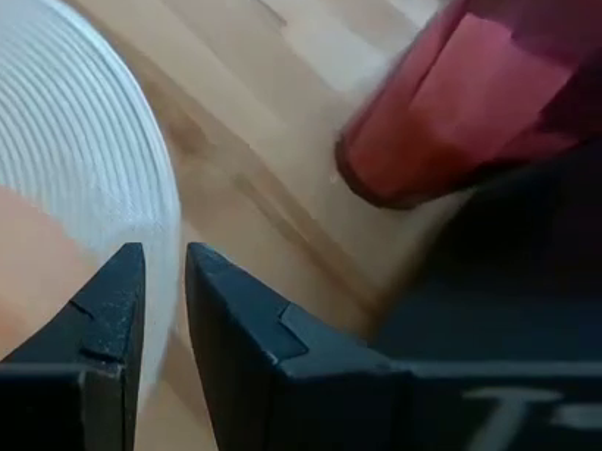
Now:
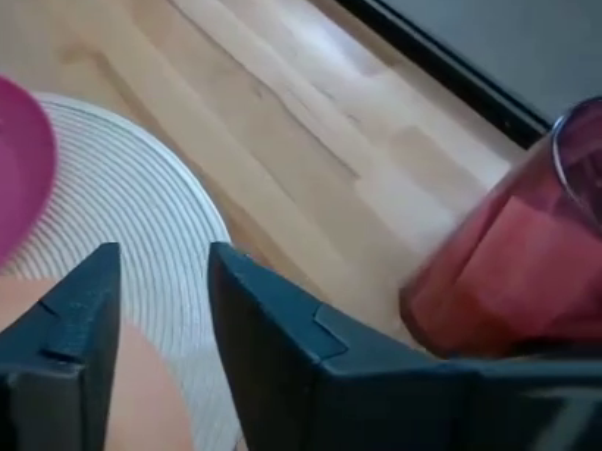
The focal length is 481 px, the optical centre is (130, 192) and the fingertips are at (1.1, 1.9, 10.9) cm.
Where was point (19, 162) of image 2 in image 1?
out of view
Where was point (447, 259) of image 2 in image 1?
[391, 96]
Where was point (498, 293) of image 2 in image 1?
[453, 119]
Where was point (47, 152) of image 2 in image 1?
out of view
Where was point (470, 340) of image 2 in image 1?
[417, 177]
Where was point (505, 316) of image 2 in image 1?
[460, 142]
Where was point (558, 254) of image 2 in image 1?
[518, 73]
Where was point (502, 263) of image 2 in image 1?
[457, 87]
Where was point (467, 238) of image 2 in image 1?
[417, 66]
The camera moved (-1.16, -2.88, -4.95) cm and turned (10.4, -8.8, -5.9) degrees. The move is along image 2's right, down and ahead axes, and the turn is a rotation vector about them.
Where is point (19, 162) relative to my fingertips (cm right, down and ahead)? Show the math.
Match in image 1: out of view, so can't triangulate
Estimated depth ≈ 35.6 cm
Right of the camera = (x - centre x) * depth / focal length = (19 - 130) * 35.6 / 481 = -8.2 cm
Down from the camera = (y - centre y) * depth / focal length = (162 - 192) * 35.6 / 481 = -2.2 cm
From the fingertips = (right, down, depth) - fingertips = (-8.2, -2.2, 35.6) - (1.1, 1.9, 10.9) = (-9.3, -4.1, 24.7) cm
Is that point where the fingertips would close? no
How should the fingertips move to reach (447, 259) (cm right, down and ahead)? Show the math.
Match in image 1: (391, 96)
Lens distortion: small
Corrected for the turn = (391, 96) rotated by (-10.4, 8.8, 5.9) degrees = (496, 213)
Disparity in x = 496 - 447 = 49 px
Pixels from centre = 496 - 130 = 366 px
Depth = (focal length * move right - pixels from centre * move ahead) / disparity = (481 * (-1.16) - 366 * (-4.95)) / 49 = (-557.96 - (-1811.7)) / 49 = 1253.74 / 49 = 25.6 cm
Right of the camera ≈ 17.1 cm
Down from the camera ≈ 3.6 cm
From the fingertips = (right, down, depth) - fingertips = (17.1, 3.6, 25.6) - (1.1, 1.9, 10.9) = (16.0, 1.7, 14.7) cm
Is that point where the fingertips would close? no
